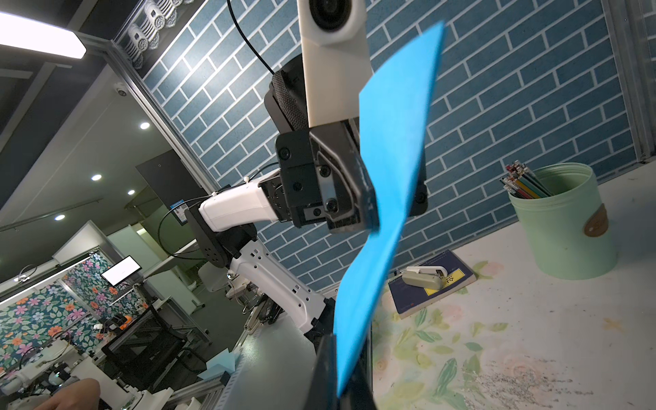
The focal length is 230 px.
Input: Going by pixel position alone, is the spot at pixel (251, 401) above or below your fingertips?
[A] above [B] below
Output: B
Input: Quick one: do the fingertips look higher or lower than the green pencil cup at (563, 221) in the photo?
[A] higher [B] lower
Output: B
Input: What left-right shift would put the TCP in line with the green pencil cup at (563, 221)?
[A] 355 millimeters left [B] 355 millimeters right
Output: B
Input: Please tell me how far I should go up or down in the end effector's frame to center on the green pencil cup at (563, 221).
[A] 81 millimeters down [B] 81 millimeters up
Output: A
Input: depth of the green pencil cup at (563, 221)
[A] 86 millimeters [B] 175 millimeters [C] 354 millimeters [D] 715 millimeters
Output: C
